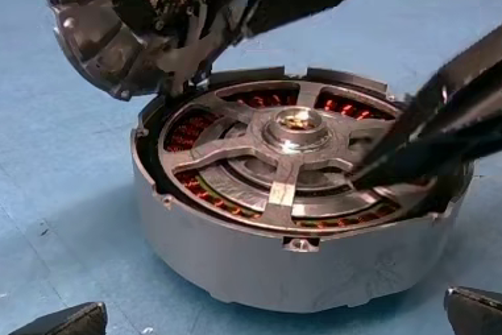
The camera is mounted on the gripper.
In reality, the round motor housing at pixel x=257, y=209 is 8.2 centimeters wide.
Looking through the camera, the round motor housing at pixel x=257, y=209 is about 12.3 centimeters away.
